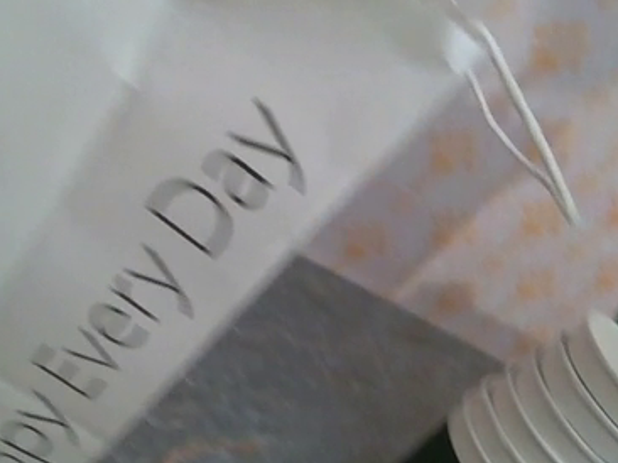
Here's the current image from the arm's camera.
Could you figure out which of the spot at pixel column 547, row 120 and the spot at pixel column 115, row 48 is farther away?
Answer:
For the spot at pixel column 547, row 120 versus the spot at pixel column 115, row 48, the deeper object is the spot at pixel column 547, row 120.
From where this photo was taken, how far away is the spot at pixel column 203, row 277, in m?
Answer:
Seen from the camera, the spot at pixel column 203, row 277 lies at a depth of 0.175 metres.
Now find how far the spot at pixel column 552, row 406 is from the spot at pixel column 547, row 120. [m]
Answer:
The distance from the spot at pixel column 547, row 120 to the spot at pixel column 552, row 406 is 0.356 metres.
